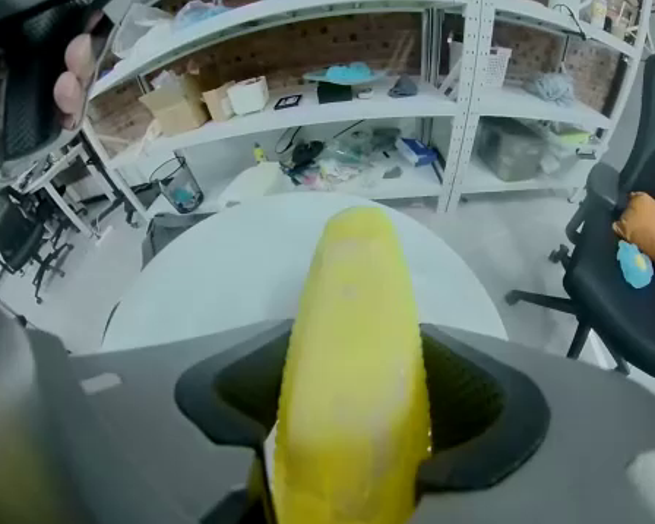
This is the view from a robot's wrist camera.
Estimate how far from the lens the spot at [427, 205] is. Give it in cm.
109
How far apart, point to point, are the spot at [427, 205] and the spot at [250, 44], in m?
1.42
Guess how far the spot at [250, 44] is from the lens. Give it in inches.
35
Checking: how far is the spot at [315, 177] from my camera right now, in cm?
111
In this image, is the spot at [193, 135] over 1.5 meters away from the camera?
No.
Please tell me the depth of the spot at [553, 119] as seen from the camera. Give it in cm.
52
